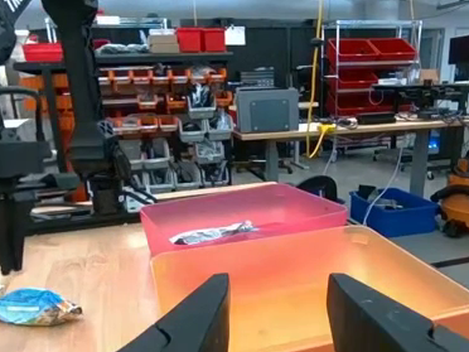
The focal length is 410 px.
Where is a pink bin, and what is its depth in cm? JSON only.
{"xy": [284, 211], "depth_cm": 70.0}
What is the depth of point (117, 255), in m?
0.611
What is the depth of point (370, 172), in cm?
371.3
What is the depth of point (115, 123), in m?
2.193
